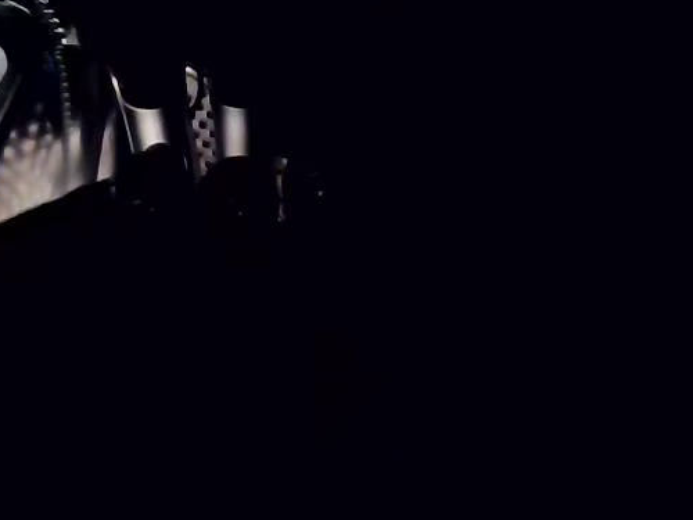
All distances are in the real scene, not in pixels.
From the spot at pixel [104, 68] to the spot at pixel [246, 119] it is forty-two millimetres.
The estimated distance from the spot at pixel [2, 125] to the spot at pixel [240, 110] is sixty-nine millimetres.
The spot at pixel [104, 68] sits ninety-five millimetres from the camera.
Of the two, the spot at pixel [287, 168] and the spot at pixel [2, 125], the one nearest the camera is the spot at pixel [287, 168].
